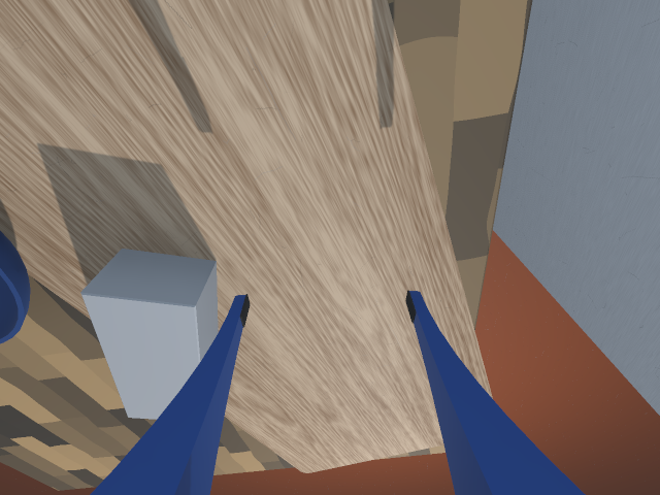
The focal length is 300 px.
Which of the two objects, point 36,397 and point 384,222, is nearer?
point 384,222

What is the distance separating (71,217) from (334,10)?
18.5cm

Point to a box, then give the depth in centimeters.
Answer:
(153, 324), 17.3 centimeters

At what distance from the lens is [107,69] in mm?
136

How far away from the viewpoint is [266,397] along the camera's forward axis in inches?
11.85

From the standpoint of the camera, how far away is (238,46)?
0.435 ft

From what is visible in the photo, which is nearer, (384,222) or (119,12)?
(119,12)

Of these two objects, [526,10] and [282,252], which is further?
[282,252]

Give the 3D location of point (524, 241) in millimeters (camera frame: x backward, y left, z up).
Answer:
(-643, -419, 12)

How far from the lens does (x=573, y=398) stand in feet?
6.325

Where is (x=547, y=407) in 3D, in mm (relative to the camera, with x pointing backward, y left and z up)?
(-1989, -1448, -1069)

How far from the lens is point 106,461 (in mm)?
379

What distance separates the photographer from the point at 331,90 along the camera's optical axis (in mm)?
143

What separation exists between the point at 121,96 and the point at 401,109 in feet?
0.446

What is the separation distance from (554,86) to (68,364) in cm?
73.9

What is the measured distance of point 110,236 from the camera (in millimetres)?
187

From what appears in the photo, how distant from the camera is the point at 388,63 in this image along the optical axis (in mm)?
138

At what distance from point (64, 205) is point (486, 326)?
167.1 centimetres
